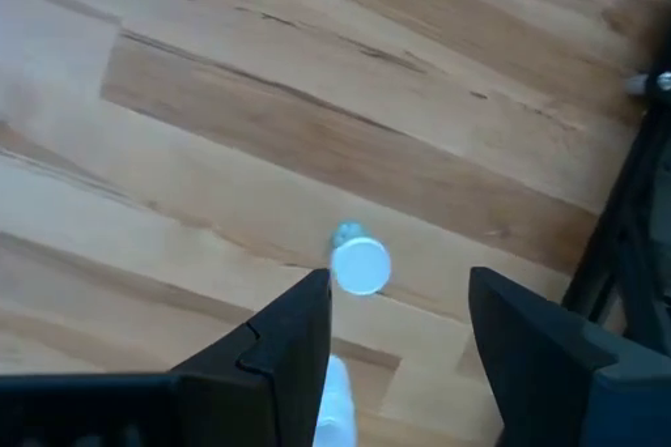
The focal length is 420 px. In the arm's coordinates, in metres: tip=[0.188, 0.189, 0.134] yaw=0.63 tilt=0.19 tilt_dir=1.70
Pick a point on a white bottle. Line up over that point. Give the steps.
White bottle: at (331, 405)
Spot straight below the gripper: (362, 194)
Offset right in the picture ≈ -0.021 m
Offset up in the picture ≈ -0.100 m
Picture right, in the arm's axes = (cos(yaw), sin(yaw)) = (cos(0.63), sin(0.63)) = (0.808, 0.589)
Picture up, in the arm's axes = (-sin(yaw), cos(yaw)) = (-0.589, 0.808)
Move = offset right × picture right + offset up × picture up = -0.021 × (0.808, 0.589) + (-0.100) × (-0.589, 0.808) = (0.042, -0.093) m
Target = tip + move = (0.188, 0.189) + (0.042, -0.093) = (0.230, 0.096) m
Distance to move = √(0.042² + (-0.093)²) = 0.102 m
Already lined up (within 0.02 m)? 0.102 ≥ 0.02, so no
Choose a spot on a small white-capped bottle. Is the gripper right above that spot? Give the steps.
Small white-capped bottle: at (359, 264)
Spot straight below the gripper: (362, 194)
Offset right in the picture ≈ -0.007 m
Offset up in the picture ≈ -0.023 m
Picture right, in the arm's axes = (cos(yaw), sin(yaw)) = (cos(0.63), sin(0.63)) = (0.808, 0.589)
Picture up, in the arm's axes = (-sin(yaw), cos(yaw)) = (-0.589, 0.808)
Move = offset right × picture right + offset up × picture up = -0.007 × (0.808, 0.589) + (-0.023) × (-0.589, 0.808) = (0.008, -0.023) m
Target = tip + move = (0.188, 0.189) + (0.008, -0.023) = (0.196, 0.166) m
Distance to move = √(0.008² + (-0.023)²) = 0.024 m
Lined up (within 0.02 m)? 0.024 ≥ 0.02, so no
